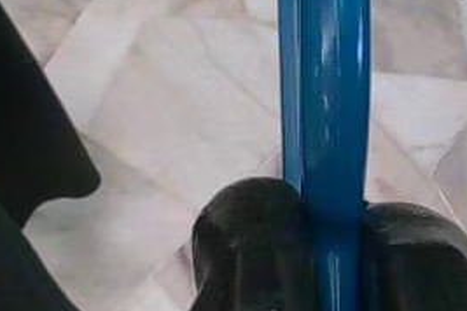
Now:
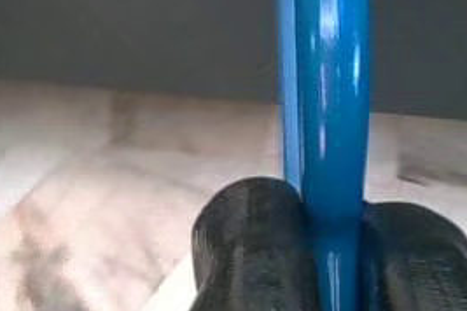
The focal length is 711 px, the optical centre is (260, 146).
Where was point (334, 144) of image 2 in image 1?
moved
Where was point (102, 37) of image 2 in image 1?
out of view
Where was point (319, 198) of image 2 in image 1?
on the gripper
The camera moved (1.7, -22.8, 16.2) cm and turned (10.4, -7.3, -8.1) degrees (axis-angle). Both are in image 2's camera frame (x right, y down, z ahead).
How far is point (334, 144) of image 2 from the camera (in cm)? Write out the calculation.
Match in image 1: it moved, so can't triangulate
Depth by eye ≈ 8.3 cm
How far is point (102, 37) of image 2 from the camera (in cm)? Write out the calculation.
Match in image 1: out of view, so can't triangulate
Depth by eye ≈ 96.6 cm
